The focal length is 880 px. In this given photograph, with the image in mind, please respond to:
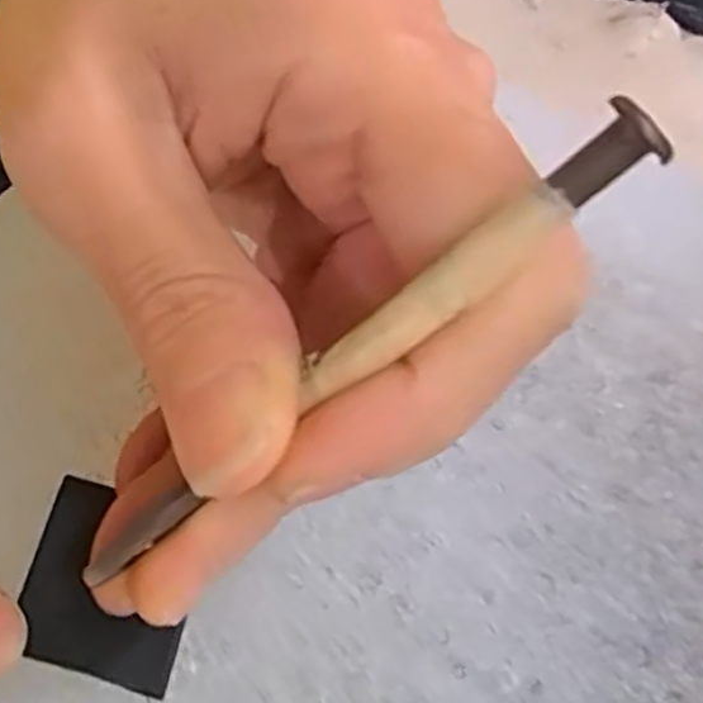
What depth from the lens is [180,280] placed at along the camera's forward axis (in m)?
0.109

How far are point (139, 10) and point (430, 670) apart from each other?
108mm

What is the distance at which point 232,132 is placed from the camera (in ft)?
0.377

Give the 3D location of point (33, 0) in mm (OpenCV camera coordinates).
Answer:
(-47, -52, 123)

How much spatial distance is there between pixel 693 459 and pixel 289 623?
7.9 centimetres

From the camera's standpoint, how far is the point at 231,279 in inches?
4.29

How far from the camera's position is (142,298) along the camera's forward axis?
0.110 metres

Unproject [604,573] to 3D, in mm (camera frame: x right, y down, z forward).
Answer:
(41, 37, 153)

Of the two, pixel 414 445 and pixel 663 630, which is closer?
pixel 414 445

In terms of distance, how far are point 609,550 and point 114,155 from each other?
10.4 cm

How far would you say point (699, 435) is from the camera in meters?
0.169

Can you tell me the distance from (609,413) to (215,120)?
0.094 metres

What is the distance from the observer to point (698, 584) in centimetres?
15.5

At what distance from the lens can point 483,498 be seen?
0.157 m

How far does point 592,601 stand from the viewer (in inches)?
5.94

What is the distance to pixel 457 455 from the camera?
160 millimetres

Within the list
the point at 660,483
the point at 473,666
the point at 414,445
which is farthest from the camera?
the point at 660,483

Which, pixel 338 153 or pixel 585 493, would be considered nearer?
pixel 338 153

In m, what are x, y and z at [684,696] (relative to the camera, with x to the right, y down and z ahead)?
(0.051, 0.054, 0.145)

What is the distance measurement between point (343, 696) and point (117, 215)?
0.081 m

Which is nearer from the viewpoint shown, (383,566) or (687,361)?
(383,566)

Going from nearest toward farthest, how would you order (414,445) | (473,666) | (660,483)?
1. (414,445)
2. (473,666)
3. (660,483)
